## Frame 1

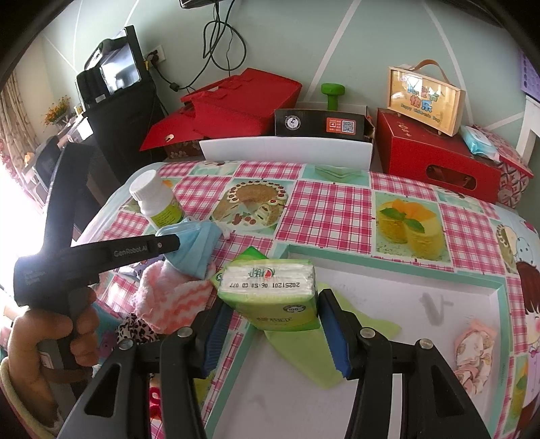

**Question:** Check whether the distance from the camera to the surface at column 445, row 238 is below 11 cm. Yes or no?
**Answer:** no

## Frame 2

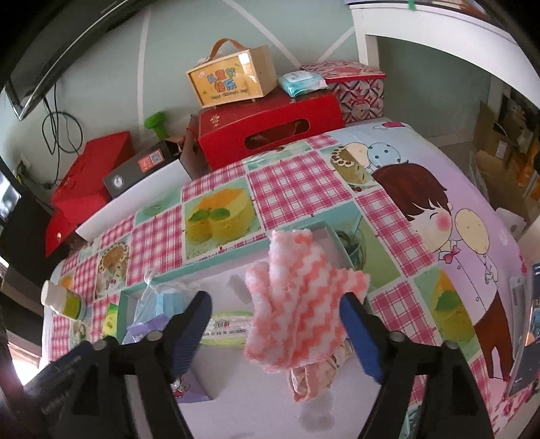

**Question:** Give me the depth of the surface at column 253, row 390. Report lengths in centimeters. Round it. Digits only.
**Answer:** 16

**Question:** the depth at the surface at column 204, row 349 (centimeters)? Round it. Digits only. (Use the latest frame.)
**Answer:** 19

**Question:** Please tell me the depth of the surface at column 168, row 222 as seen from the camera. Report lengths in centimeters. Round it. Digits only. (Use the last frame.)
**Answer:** 32

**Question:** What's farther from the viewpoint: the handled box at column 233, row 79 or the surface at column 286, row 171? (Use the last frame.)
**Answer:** handled box at column 233, row 79

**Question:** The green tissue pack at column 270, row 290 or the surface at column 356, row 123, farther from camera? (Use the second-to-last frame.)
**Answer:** surface at column 356, row 123

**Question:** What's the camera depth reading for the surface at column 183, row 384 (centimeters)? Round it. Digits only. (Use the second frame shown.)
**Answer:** 15

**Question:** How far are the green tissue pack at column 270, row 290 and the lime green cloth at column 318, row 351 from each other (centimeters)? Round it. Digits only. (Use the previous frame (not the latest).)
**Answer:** 11

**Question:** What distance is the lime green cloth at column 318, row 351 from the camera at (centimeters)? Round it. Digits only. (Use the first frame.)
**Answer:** 16

